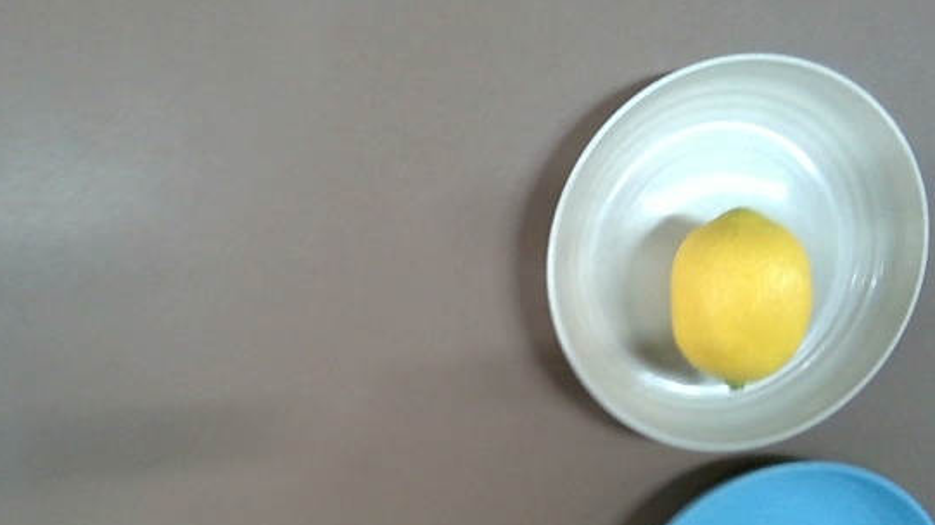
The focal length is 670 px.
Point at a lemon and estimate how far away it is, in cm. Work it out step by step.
Pixel: (740, 287)
Edges: (741, 208), (741, 385)
Size in the image = 385 - 208 = 177 px
Real size ~ 8.5 cm
Depth = focal length * real size / size in the image = 670 * 8.5 / 177 = 32.2 cm
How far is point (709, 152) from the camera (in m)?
0.34
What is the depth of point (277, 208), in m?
0.34
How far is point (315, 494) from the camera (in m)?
0.37
